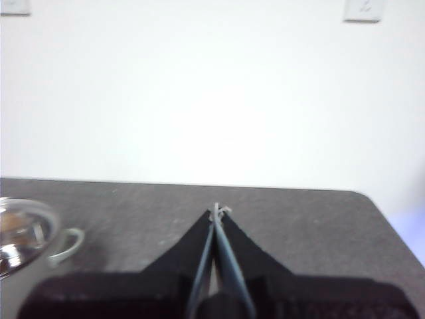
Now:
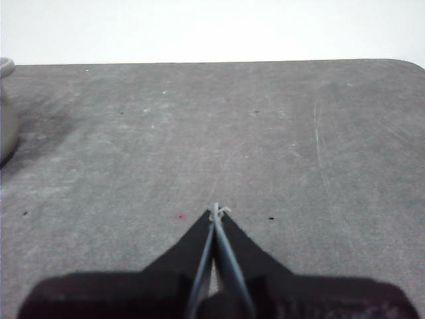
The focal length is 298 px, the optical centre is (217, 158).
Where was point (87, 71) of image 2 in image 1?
[116, 191]
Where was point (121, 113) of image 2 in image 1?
[145, 244]
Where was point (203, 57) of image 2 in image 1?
[207, 181]
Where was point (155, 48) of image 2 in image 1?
[170, 173]
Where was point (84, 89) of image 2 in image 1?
[115, 214]
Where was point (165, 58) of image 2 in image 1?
[177, 181]
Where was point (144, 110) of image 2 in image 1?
[162, 242]
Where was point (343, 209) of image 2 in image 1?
out of view
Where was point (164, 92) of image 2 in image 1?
[176, 222]
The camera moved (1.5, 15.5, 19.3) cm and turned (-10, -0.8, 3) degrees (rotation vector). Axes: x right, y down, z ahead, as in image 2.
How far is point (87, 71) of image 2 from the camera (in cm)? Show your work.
Match in image 1: (116, 191)
Lens distortion: small
Corrected for the turn = (116, 191) rotated by (10, 0.8, -3) degrees = (122, 144)
Disparity in y = 144 − 71 = 73 px
Pixels from centre = 144 − 158 = -14 px
Depth = (focal length × move down − pixels from centre × move ahead) ÷ disparity = (298 × 15.5 − (-14) × 19.3) ÷ 73 = (4619 − (-270.2)) ÷ 73 = 4889.2 ÷ 73 = 67.0 cm
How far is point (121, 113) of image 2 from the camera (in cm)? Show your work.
Match in image 1: (145, 244)
Lens distortion: small
Corrected for the turn = (145, 244) rotated by (10, 0.8, -3) degrees = (155, 193)
Disparity in y = 193 − 113 = 80 px
Pixels from centre = 193 − 158 = 35 px
Depth = (focal length × move down − pixels from centre × move ahead) ÷ disparity = (298 × 15.5 − 35 × 19.3) ÷ 80 = (4619 − 675.5) ÷ 80 = 3943.5 ÷ 80 = 49.3 cm
